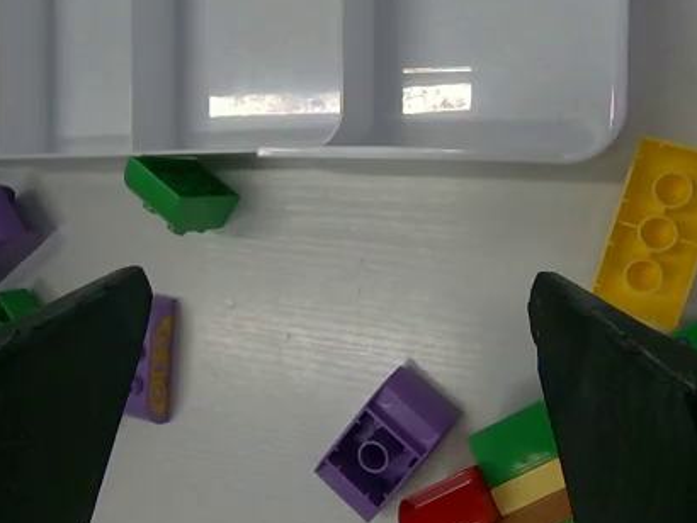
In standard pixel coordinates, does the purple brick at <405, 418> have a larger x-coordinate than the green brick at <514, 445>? no
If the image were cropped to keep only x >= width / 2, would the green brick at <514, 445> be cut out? no
